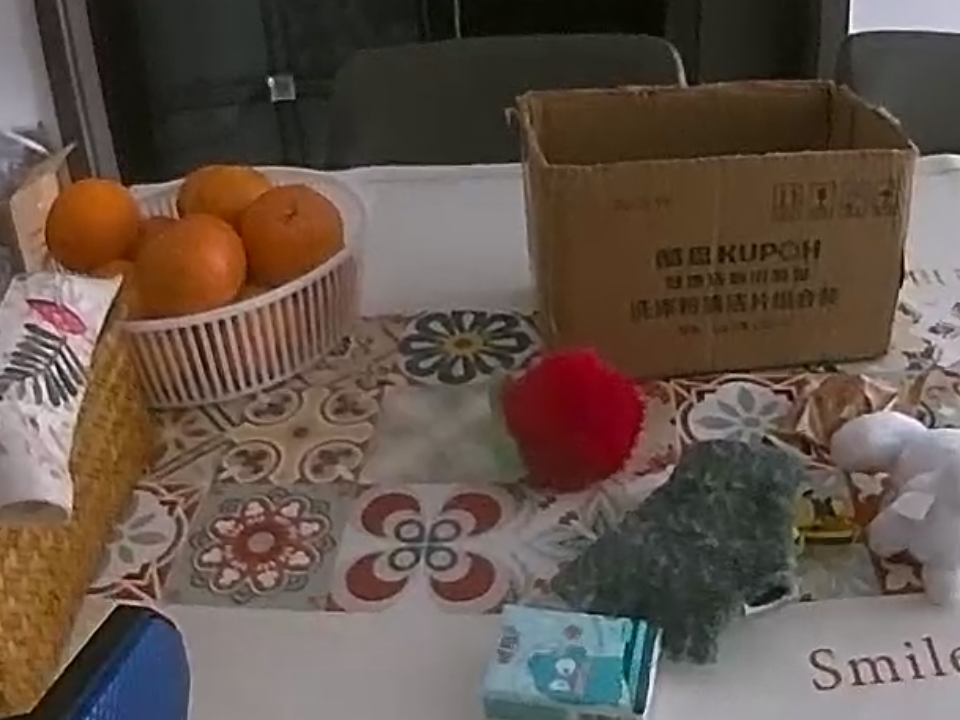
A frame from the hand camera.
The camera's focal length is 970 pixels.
[request] In the real world, how wide is the open cardboard box?
[reply] 237mm.
[request] Depth reading at the open cardboard box?
[reply] 569mm.
